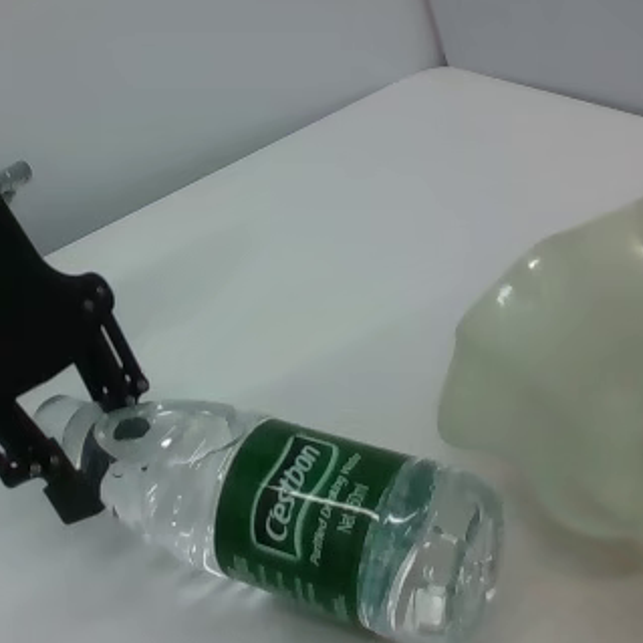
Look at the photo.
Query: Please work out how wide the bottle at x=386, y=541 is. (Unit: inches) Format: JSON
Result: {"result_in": 2}
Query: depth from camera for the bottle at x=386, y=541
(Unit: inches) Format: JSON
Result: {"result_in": 15}
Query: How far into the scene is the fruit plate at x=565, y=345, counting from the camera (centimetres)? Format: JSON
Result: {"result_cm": 48}
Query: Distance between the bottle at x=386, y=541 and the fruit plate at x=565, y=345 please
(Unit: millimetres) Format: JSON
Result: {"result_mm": 146}
